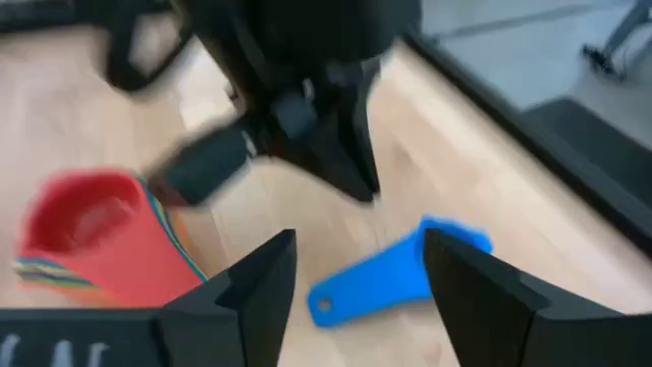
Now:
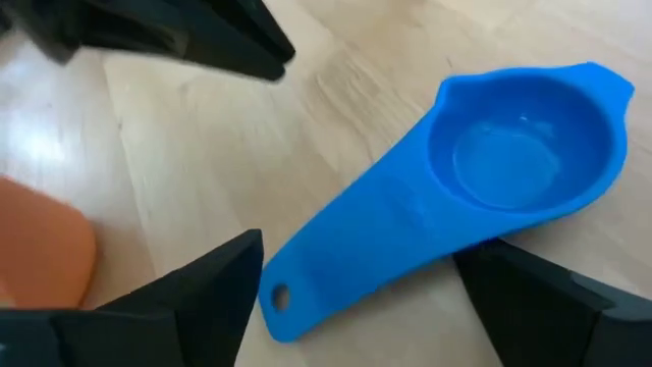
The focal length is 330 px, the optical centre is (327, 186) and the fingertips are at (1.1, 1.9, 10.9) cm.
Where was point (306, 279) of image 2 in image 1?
[342, 298]
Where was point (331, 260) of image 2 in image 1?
[359, 290]
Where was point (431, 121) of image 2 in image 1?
[414, 240]
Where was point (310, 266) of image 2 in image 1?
[345, 291]
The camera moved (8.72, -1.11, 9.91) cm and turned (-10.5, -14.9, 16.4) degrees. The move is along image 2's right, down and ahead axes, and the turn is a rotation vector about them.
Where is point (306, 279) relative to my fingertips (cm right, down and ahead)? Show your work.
Same point in image 1: (342, 298)
Lens distortion: small
Corrected for the turn = (342, 298) rotated by (10.5, 14.9, -16.4) degrees = (451, 218)
Parallax in x = 451 - 306 = 145 px
Pixels from centre = 451 - 327 = 124 px
Depth = (focal length * move right - pixels from centre * move ahead) / parallax = (330 * 8.72 - 124 * 9.91) / 145 = (2877.6 - 1228.84) / 145 = 1648.76 / 145 = 11.4 cm
Right of the camera = (x - centre x) * depth / focal length = (306 - 327) * 11.4 / 330 = -0.7 cm
Down from the camera = (y - centre y) * depth / focal length = (279 - 186) * 11.4 / 330 = 3.2 cm
From the fingertips = (right, down, depth) - fingertips = (-0.7, 3.2, 11.4) - (1.1, 1.9, 10.9) = (-1.8, 1.3, 0.5) cm
Would closing now pinch that exact spot? maybe
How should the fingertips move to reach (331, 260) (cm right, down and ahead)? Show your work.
Same point in image 1: (359, 290)
Lens distortion: small
Corrected for the turn = (359, 290) rotated by (10.5, 14.9, -16.4) degrees = (467, 206)
Parallax in x = 467 - 331 = 136 px
Pixels from centre = 467 - 327 = 140 px
Depth = (focal length * move right - pixels from centre * move ahead) / parallax = (330 * 8.72 - 140 * 9.91) / 136 = (2877.6 - 1387.4) / 136 = 1490.2 / 136 = 11.0 cm
Right of the camera = (x - centre x) * depth / focal length = (331 - 327) * 11.0 / 330 = 0.1 cm
Down from the camera = (y - centre y) * depth / focal length = (260 - 186) * 11.0 / 330 = 2.5 cm
From the fingertips = (right, down, depth) - fingertips = (0.1, 2.5, 11.0) - (1.1, 1.9, 10.9) = (-1.0, 0.6, 0.1) cm
Would closing now pinch that exact spot? yes
